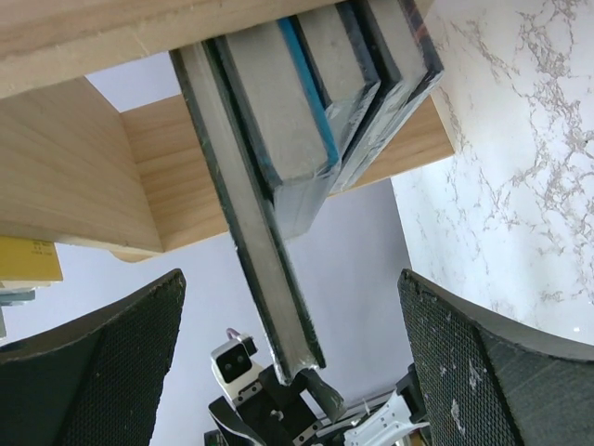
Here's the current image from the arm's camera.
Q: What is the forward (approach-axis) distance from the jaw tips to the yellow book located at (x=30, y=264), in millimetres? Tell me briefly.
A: 45 mm or so.
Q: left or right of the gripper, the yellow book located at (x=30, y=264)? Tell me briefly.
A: left
